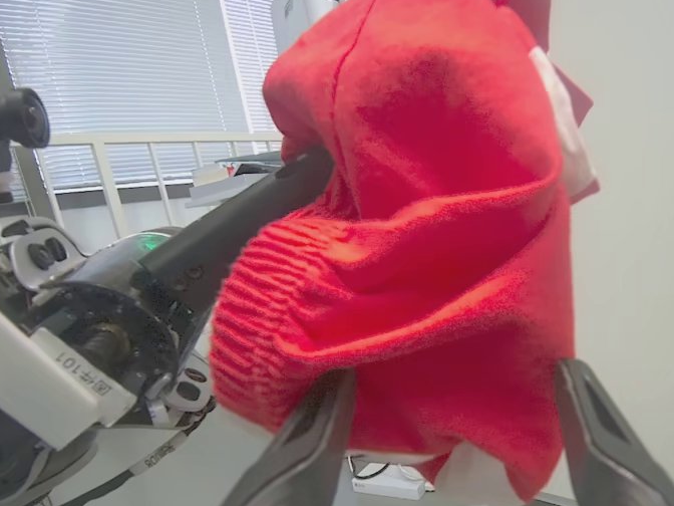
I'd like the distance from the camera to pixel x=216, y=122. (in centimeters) The distance between the lens and pixel x=216, y=122 is 219.5 cm.
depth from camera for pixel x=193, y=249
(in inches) Pixel x=193, y=249 appears at a camera distance of 7.0 in.
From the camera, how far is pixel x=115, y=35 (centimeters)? Along the camera's viewing axis, pixel x=115, y=35 is 202.5 cm out.
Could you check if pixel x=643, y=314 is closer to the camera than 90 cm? Yes
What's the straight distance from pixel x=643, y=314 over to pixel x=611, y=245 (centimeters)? Measured point to point, pixel x=643, y=314 and pixel x=611, y=245 are 10.9 cm apart.
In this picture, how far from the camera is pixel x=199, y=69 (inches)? From the viewpoint of this photo, pixel x=199, y=69 is 86.3 in away.
